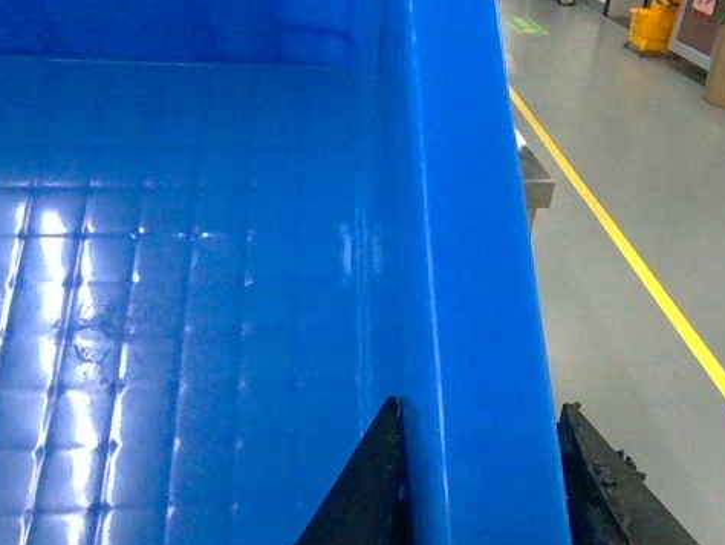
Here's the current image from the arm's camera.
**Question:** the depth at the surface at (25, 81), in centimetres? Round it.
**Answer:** about 28 cm

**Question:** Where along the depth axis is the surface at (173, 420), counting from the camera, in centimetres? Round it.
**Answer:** about 22 cm

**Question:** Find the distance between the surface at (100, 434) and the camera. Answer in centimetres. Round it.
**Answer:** about 22 cm

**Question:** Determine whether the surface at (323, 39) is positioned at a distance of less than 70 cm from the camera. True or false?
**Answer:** true

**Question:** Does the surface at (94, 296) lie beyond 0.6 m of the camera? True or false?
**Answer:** false

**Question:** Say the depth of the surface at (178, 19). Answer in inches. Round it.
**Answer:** about 10 in

